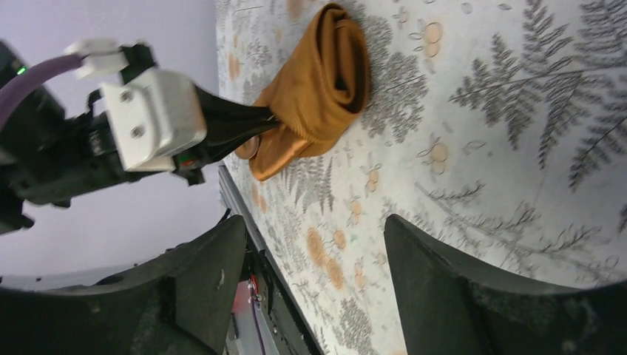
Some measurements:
- point <483, 146> distance from viewpoint: 0.143m
- point <36, 91> distance from viewpoint: 0.188m
- point <112, 241> distance from viewpoint: 0.763m
- point <477, 288> distance from viewpoint: 0.065m
